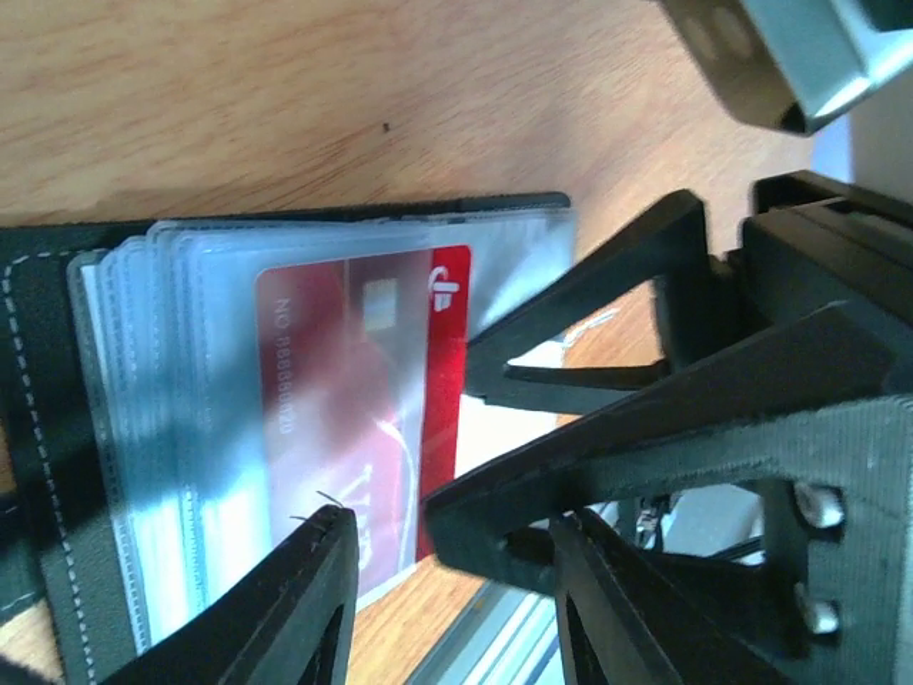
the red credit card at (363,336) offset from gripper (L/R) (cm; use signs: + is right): -2.0
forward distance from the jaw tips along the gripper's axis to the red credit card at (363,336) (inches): 1.3
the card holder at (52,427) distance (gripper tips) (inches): 2.7
